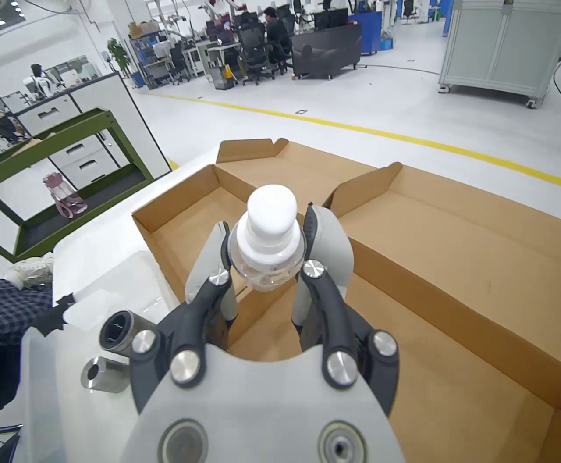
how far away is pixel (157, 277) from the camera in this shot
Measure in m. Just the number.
0.270

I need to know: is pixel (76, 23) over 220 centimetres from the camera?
yes

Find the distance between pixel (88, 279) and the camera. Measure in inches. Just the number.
17.3

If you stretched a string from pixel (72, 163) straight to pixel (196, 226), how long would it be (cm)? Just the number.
174.8

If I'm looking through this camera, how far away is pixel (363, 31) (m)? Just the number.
3.526

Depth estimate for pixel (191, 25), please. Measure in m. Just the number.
4.596

